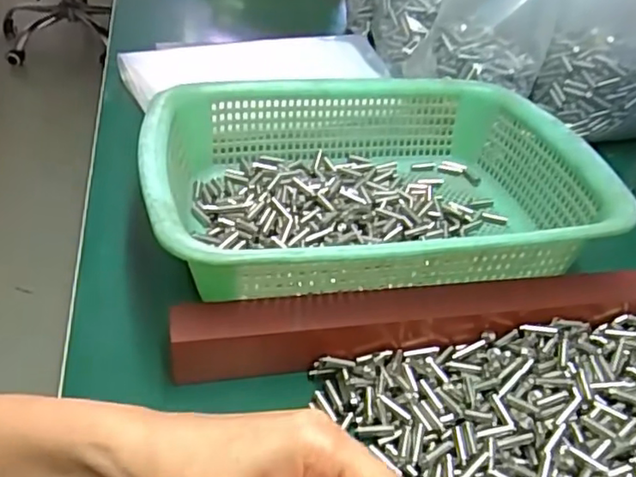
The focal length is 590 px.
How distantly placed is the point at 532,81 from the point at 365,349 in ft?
1.205

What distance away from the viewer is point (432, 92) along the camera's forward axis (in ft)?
1.638

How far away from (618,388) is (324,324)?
170 millimetres

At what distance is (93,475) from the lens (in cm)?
24.0

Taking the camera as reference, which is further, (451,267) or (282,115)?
(282,115)

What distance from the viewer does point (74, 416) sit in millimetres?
249

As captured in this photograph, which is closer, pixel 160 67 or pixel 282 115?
pixel 282 115

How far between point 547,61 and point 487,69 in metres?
0.067

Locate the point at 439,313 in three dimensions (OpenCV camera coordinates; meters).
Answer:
(0.070, 0.043, 0.338)

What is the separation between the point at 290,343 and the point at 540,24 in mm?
442

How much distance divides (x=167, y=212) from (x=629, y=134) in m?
0.494

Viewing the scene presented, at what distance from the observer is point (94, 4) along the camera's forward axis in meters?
2.518

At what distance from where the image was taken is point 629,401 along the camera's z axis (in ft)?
1.074

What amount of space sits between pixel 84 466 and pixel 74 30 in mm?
2486

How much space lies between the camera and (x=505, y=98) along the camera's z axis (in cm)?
48.9

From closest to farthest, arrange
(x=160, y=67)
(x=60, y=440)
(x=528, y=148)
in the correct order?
(x=60, y=440)
(x=528, y=148)
(x=160, y=67)

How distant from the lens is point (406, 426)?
31.3cm

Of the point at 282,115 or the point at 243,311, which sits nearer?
the point at 243,311

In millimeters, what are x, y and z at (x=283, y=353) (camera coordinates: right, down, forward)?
(-19, 63, 329)

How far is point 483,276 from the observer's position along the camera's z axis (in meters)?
0.360

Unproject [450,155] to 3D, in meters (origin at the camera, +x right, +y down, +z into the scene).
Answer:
(0.118, -0.074, 0.528)

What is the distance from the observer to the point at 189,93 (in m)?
0.451

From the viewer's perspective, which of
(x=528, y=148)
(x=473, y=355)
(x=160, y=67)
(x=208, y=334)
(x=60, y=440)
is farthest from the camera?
(x=160, y=67)
